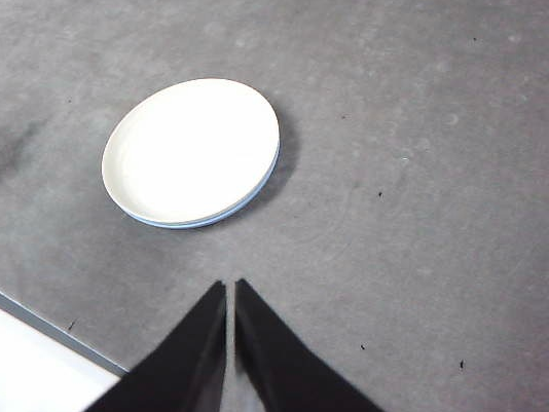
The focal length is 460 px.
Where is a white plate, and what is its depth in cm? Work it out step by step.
Position in the image: (191, 154)
Edges: (104, 153), (277, 153)
Size in pixels = 277 − 104 = 173 px
Real size ≈ 20.2 cm
Distance from the camera = focal length × real size ÷ size in pixels = 460 × 20.2 ÷ 173 = 53.7 cm
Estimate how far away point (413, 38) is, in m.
0.563
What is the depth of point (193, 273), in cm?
45.6
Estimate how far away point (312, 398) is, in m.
0.071
